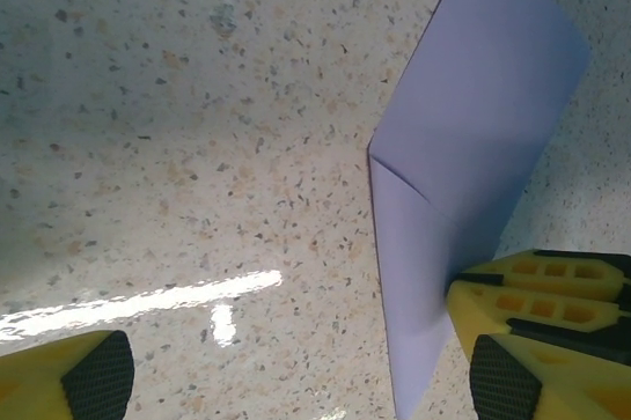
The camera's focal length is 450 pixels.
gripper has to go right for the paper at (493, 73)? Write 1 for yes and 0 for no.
1
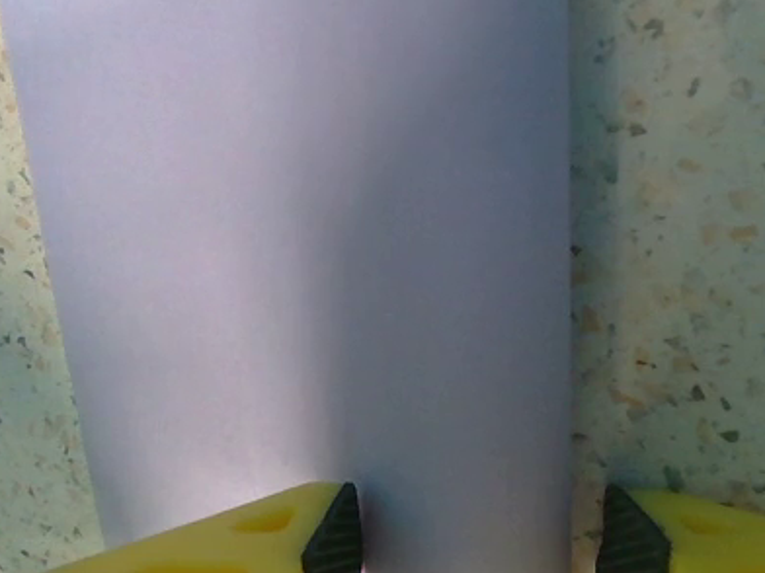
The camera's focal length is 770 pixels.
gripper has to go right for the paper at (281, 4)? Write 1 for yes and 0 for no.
0
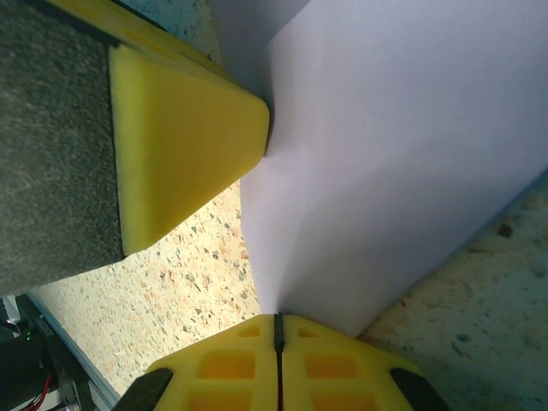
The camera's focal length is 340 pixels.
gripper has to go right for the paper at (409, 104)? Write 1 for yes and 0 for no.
1
